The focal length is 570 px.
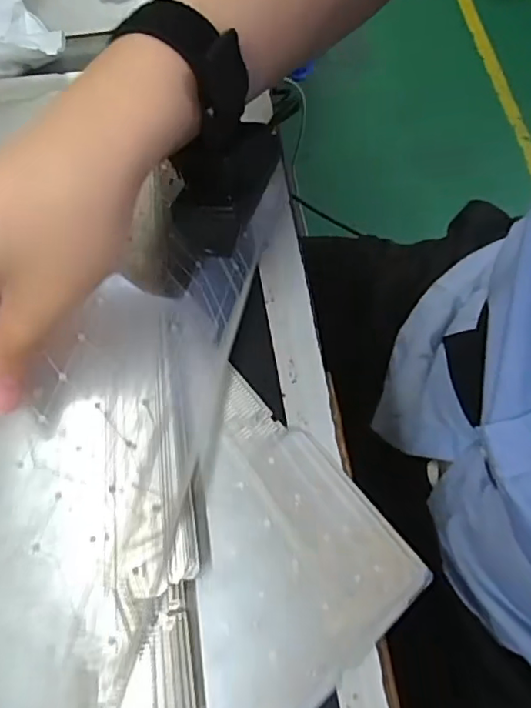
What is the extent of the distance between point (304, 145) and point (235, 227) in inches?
21.71

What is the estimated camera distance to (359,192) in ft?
2.62

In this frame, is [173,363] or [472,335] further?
[472,335]

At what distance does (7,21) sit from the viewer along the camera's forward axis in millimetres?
334

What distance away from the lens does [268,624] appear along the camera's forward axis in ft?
0.88

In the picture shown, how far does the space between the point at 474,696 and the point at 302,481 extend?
27.4 cm

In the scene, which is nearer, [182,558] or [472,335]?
[182,558]

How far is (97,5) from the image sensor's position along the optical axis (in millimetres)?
366

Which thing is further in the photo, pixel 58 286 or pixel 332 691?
pixel 332 691

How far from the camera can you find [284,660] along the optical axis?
0.867 ft

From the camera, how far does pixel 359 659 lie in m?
0.27

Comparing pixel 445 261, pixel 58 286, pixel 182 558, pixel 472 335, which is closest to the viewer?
pixel 58 286

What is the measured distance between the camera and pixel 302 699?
264 mm

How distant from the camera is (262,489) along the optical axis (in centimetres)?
28.0

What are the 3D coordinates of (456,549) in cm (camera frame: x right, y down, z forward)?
(12.5, 12.1, 45.2)

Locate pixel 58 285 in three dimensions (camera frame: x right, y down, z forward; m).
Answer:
(-0.072, -0.025, 0.186)

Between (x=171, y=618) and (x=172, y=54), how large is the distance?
0.713 ft

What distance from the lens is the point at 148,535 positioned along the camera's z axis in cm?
24.7

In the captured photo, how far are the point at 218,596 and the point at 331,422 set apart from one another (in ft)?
0.29

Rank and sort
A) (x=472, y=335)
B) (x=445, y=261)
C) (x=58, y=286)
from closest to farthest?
(x=58, y=286), (x=472, y=335), (x=445, y=261)

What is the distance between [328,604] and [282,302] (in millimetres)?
135

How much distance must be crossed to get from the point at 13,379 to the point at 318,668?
0.17 m

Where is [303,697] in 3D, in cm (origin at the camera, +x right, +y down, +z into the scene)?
(1.1, 12.6, 26.4)
